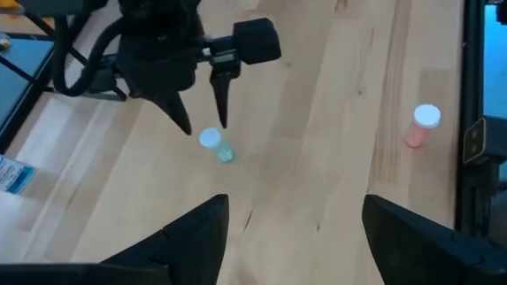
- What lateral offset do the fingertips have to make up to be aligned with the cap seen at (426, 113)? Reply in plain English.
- Something like 162 millimetres right.
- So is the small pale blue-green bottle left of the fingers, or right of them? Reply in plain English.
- Left for the small pale blue-green bottle.
